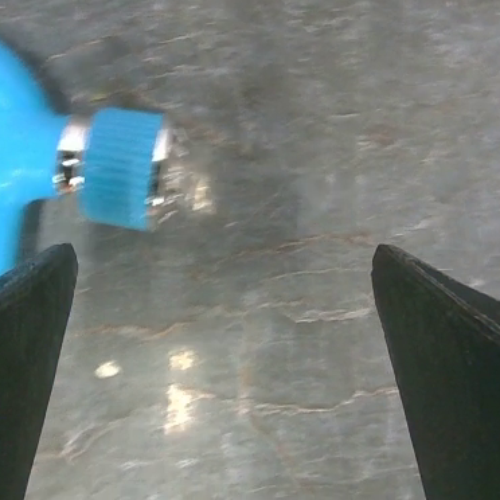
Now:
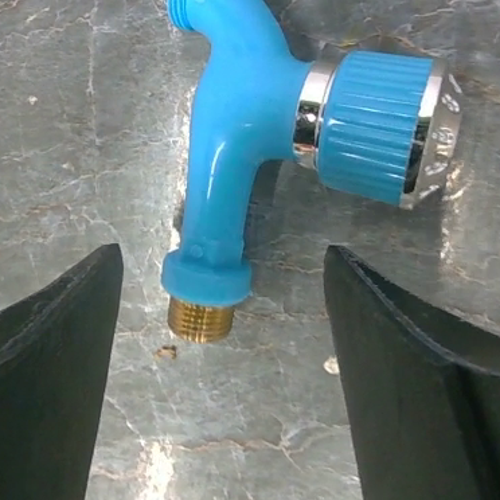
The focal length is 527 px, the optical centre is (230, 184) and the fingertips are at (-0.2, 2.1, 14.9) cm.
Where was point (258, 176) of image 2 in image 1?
[26, 214]
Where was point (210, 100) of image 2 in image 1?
out of view
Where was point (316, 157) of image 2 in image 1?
[75, 197]
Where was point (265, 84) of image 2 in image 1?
[28, 136]
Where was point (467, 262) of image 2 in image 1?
[203, 267]
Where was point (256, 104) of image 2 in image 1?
[21, 154]
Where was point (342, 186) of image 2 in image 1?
[99, 218]
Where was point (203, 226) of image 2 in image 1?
out of view
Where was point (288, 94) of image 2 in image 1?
[48, 145]
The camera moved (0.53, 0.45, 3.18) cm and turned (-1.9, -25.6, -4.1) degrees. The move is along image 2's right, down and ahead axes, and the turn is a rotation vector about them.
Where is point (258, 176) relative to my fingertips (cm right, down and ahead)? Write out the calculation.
Match in image 1: (26, 214)
Lens distortion: small, but there's too little parallax to triangulate reliably
Estimated depth: about 16.6 cm
Right of the camera = (x - centre x) * depth / focal length = (258 - 230) * 16.6 / 527 = 0.9 cm
Down from the camera = (y - centre y) * depth / focal length = (176 - 184) * 16.6 / 527 = -0.3 cm
Offset = (right, down, depth) - fingertips = (0.9, -0.3, 16.6) - (-0.2, 2.1, 14.9) = (1.1, -2.4, 1.7) cm
If I closed now, would that point be between the fingertips? no
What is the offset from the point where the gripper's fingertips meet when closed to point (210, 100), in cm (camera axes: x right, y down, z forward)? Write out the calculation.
Match in image 1: out of view, so can't triangulate
Estimated depth: about 14.3 cm
Right of the camera = (x - centre x) * depth / focal length = (210 - 230) * 14.3 / 527 = -0.5 cm
Down from the camera = (y - centre y) * depth / focal length = (100 - 184) * 14.3 / 527 = -2.3 cm
Offset = (right, down, depth) - fingertips = (-0.5, -2.3, 14.3) - (-0.2, 2.1, 14.9) = (-0.3, -4.4, -0.6) cm
If I closed now, would that point be between the fingertips? no
